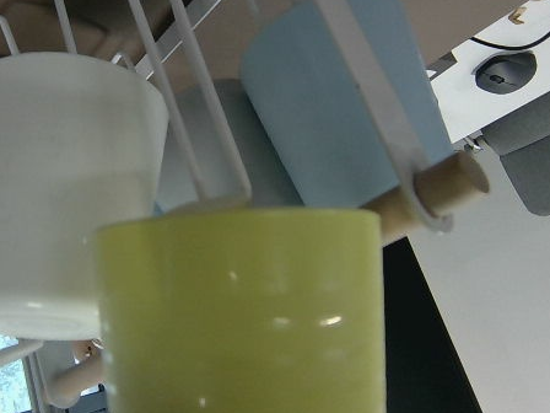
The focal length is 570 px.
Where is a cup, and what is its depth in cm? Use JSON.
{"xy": [242, 316], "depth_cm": 8.6}
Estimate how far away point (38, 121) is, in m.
0.179
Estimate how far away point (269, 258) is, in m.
0.087
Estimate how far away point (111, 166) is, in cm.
18.3
